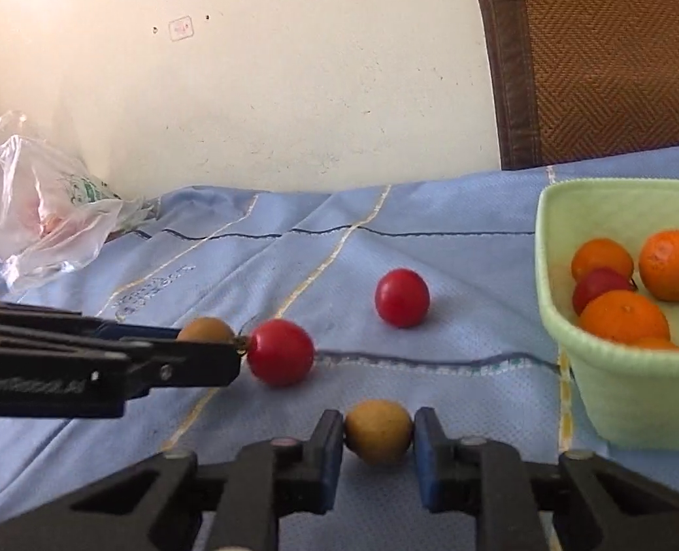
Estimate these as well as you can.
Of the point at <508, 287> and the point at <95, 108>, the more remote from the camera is the point at <95, 108>.
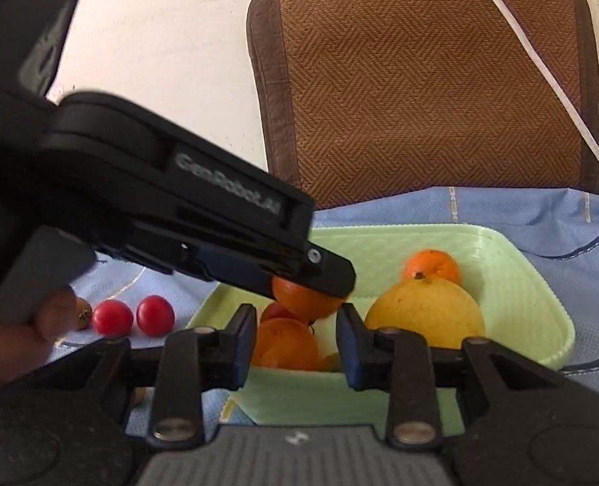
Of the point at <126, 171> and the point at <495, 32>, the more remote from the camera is the point at <495, 32>.
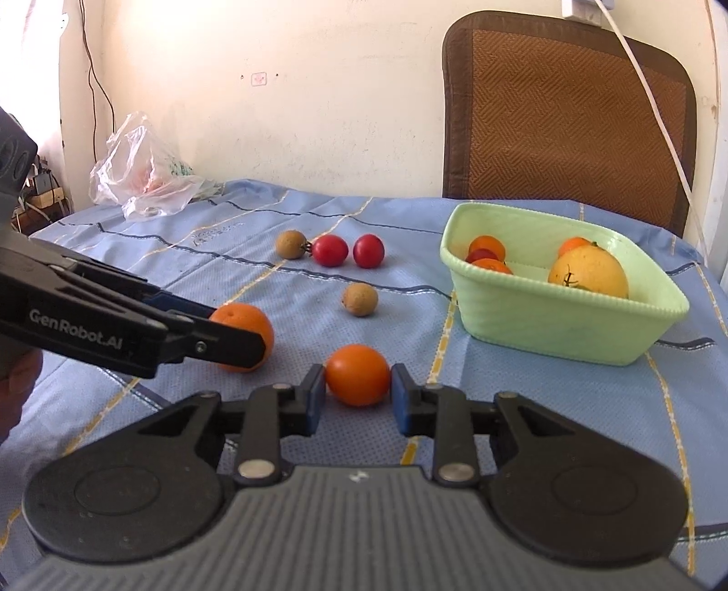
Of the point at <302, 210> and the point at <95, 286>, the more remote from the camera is the point at <302, 210>.
